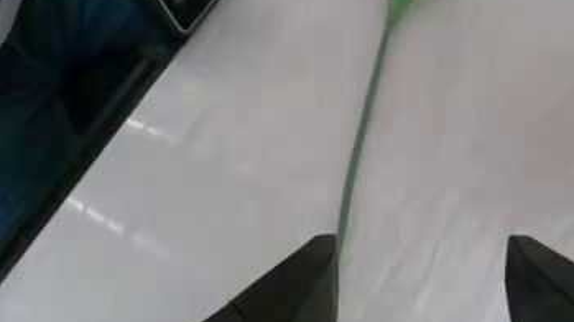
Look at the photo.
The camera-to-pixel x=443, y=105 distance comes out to 0.30 meters.
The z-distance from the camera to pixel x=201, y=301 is 0.29 meters.
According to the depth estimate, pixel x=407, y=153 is 0.30 meters from the camera.
